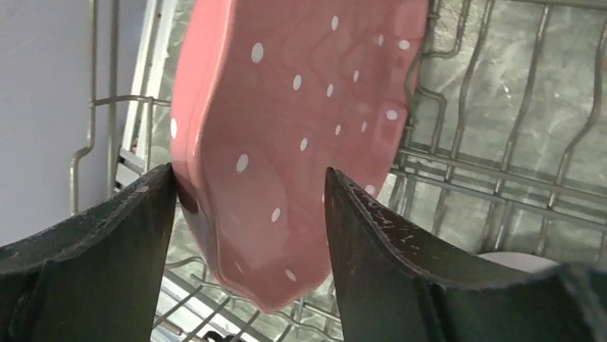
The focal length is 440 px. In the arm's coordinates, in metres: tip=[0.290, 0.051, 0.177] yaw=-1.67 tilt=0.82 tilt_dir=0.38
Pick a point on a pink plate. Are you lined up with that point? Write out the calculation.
Pink plate: at (300, 81)
Spot straight below the gripper: (304, 146)
Offset right in the image ≈ 0.000 m
Offset up in the image ≈ 0.029 m
Image right, in the arm's axes = (cos(yaw), sin(yaw)) = (cos(-1.67), sin(-1.67)) = (-0.099, -0.995)
Image up, in the arm's axes = (-sin(yaw), cos(yaw)) = (0.995, -0.099)
Move = offset right · image right + offset up · image up = 0.000 · (-0.099, -0.995) + 0.029 · (0.995, -0.099) = (0.029, -0.003) m
New position = tip + move = (0.290, 0.051) + (0.029, -0.003) = (0.319, 0.048) m
Distance to move = √(0.029² + (-0.003)²) = 0.029 m
Lined up (within 0.02 m)? 0.029 ≥ 0.02, so no
